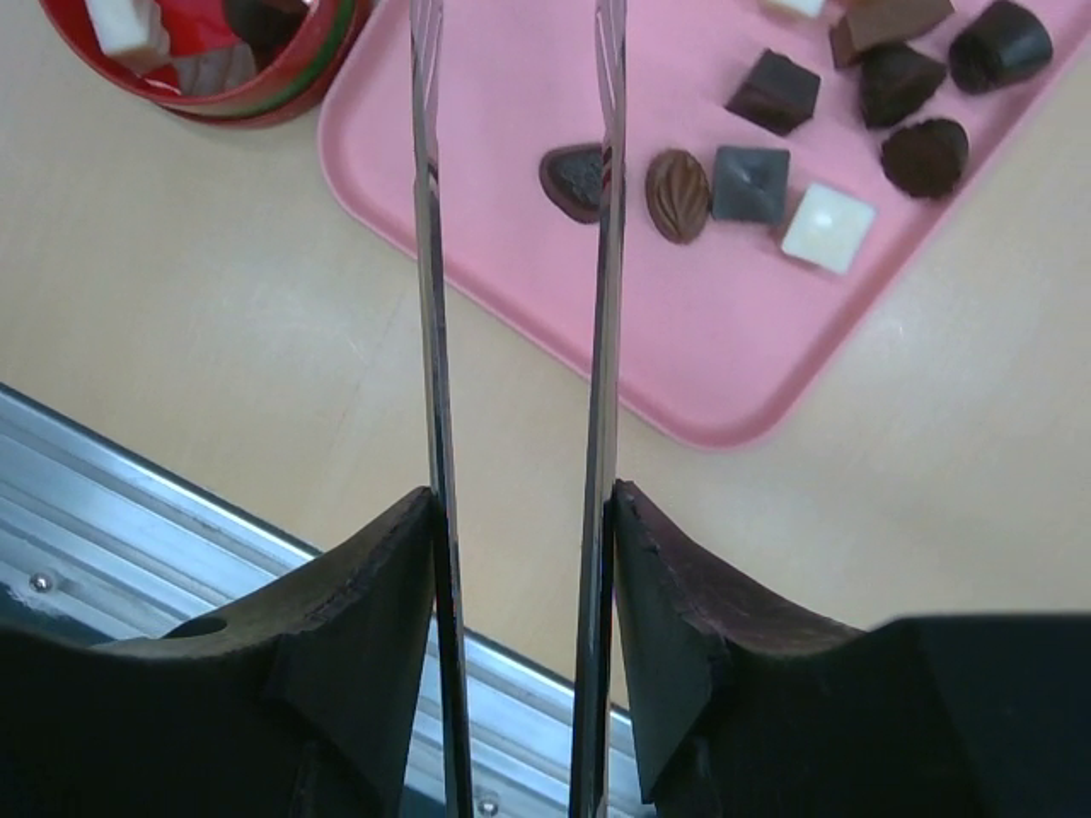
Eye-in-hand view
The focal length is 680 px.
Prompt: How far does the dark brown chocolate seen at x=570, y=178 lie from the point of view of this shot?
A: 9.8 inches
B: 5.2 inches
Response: A

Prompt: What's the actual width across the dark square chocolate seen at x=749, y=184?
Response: 1.1 inches

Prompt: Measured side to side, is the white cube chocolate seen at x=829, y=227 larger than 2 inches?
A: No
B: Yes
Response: A

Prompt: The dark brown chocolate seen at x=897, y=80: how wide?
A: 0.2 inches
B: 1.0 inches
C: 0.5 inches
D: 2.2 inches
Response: B

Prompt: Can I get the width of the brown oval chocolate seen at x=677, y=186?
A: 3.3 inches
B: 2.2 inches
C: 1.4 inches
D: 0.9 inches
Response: D

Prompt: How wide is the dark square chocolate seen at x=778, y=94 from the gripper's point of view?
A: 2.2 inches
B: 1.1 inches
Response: B

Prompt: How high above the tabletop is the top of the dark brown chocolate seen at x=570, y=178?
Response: 0.7 inches

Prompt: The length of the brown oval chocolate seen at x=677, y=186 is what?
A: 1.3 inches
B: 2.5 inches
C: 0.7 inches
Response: A

